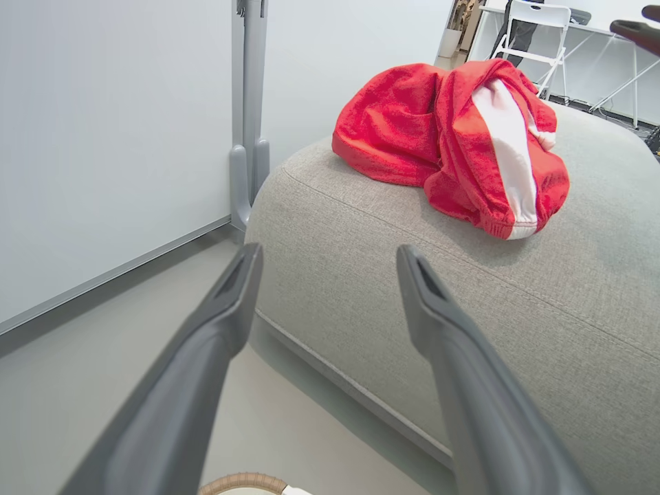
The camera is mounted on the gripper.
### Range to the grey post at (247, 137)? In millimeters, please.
680 millimeters

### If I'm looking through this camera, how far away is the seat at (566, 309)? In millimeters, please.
286 millimeters

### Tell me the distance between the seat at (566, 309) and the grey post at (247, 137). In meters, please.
0.61 meters

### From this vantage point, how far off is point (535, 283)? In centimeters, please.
30 centimeters

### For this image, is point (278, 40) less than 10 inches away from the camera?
no

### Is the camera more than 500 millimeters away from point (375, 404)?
no

